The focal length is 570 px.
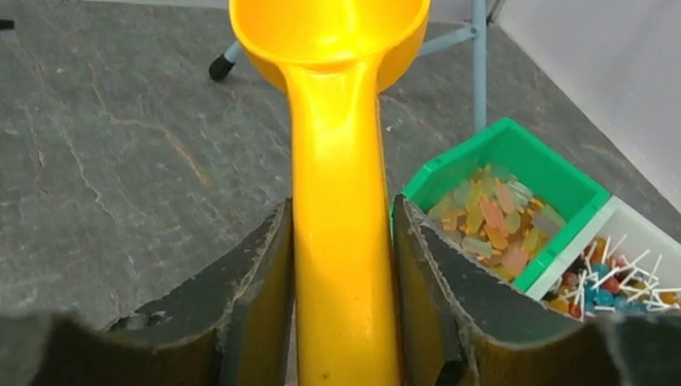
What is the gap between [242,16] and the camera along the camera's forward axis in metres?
0.156

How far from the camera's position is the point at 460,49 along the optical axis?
2.602 ft

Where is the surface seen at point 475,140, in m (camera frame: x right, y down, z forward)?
(0.120, -0.047, 0.500)

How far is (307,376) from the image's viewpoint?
0.123 m

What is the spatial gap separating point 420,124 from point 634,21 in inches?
13.49

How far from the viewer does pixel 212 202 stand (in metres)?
0.470

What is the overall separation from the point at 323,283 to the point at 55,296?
1.027ft

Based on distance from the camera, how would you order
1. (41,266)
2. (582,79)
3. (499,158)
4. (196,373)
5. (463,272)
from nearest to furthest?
(196,373) → (463,272) → (41,266) → (499,158) → (582,79)

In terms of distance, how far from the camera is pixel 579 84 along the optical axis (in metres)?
0.795

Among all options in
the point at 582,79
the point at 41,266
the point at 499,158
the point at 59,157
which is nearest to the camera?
the point at 41,266

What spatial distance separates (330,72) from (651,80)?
69.9cm

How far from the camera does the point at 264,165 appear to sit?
517 millimetres

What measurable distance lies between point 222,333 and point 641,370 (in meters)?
0.051

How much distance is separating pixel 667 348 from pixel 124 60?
0.597 m

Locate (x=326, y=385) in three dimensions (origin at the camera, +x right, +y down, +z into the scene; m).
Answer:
(-0.003, 0.040, 0.121)

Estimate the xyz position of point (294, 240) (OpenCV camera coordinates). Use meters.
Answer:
(-0.011, 0.011, 0.134)

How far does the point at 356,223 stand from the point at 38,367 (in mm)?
99

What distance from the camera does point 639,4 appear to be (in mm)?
710

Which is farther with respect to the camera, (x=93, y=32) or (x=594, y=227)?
(x=93, y=32)

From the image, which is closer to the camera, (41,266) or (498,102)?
(41,266)

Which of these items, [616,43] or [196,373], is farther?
[616,43]

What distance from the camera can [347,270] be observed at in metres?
0.128

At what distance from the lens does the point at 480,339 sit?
2.41 inches
